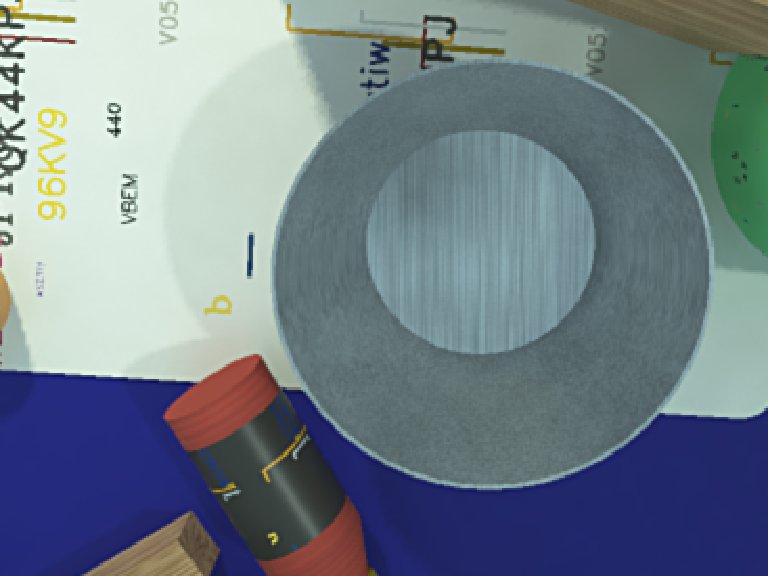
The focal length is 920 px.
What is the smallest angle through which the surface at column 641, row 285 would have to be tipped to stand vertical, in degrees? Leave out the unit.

27

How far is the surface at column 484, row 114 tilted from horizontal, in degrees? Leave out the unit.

61

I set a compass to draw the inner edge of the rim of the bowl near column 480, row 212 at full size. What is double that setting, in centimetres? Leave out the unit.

15

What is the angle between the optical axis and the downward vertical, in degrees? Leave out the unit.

16

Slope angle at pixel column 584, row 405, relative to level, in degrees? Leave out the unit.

65

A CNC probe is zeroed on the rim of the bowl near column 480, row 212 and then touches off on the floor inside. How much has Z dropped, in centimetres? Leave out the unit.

6

